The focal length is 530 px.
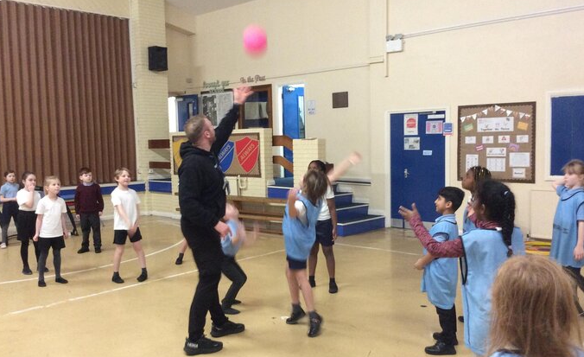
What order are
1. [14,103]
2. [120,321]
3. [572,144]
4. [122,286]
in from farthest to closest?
[14,103] > [572,144] > [122,286] > [120,321]

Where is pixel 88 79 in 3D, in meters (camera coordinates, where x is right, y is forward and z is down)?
(-4.43, 11.43, -2.15)

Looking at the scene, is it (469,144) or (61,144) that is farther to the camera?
(61,144)

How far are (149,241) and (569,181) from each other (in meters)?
6.65

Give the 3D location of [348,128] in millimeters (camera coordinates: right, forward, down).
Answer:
(1126, 10496, -997)

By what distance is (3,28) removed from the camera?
10240 millimetres

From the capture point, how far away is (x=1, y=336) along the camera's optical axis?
14.7ft

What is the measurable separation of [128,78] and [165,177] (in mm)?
2479

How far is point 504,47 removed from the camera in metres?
8.20

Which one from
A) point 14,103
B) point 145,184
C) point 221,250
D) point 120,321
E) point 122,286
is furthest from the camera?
point 145,184

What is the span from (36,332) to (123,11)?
9225mm

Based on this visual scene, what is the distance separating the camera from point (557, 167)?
7.85 m

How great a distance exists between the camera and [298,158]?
31.0 feet

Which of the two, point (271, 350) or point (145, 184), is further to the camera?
point (145, 184)

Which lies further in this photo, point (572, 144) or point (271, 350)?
point (572, 144)

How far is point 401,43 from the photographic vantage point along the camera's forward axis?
30.6ft

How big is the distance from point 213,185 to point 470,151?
237 inches

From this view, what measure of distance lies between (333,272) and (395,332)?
131cm

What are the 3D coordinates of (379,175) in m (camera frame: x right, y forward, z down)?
(1.66, 10.01, -0.07)

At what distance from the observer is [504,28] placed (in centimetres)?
818

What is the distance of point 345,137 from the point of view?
10564 mm

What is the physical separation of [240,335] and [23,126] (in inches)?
325

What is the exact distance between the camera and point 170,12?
1287 cm
